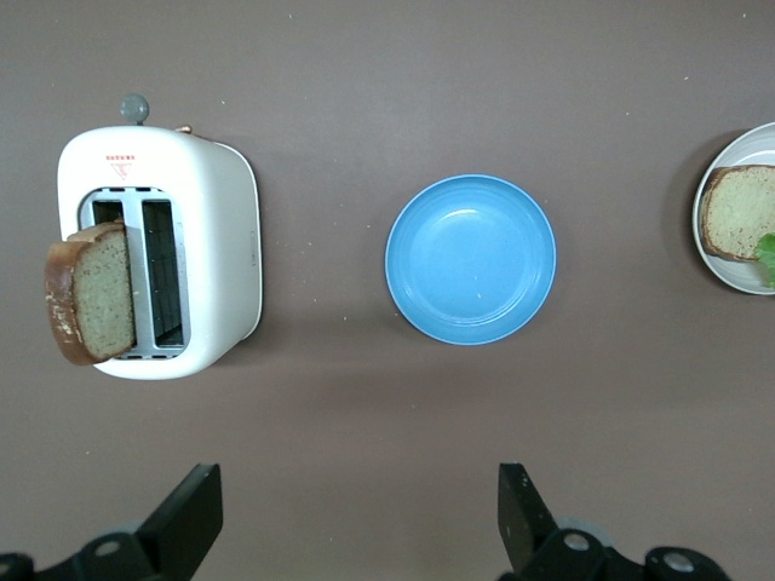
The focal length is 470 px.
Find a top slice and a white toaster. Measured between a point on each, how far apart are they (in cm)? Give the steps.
Top slice: pixel (739, 200), depth ≈ 53.5 cm
White toaster: pixel (182, 190), depth ≈ 39.0 cm
Gap across the image ≈ 57.6 cm
Depth gap = 53.5 - 39.0 = 14.5 cm
Total distance = √(gap across the image² + depth gap²) = √(57.6² + 14.5²) = 59.4 cm
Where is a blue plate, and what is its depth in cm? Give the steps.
Position in the image: (472, 253)
Opposite edges: (385, 259), (555, 259)
Apparent span = 555 - 385 = 170 px
Real span ≈ 19.7 cm
Depth = focal length × real span / apparent span = 470 × 19.7 / 170 = 54.5 cm
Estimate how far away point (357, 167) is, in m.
0.54
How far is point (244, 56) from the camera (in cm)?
51.8
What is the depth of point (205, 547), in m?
0.14
